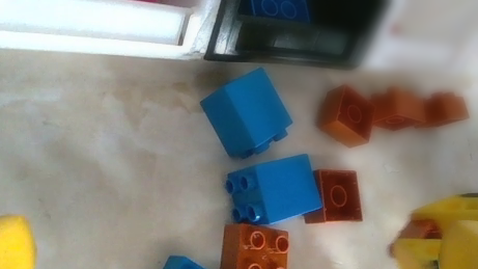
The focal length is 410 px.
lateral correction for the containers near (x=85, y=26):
left
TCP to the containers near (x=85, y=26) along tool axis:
0.116 m
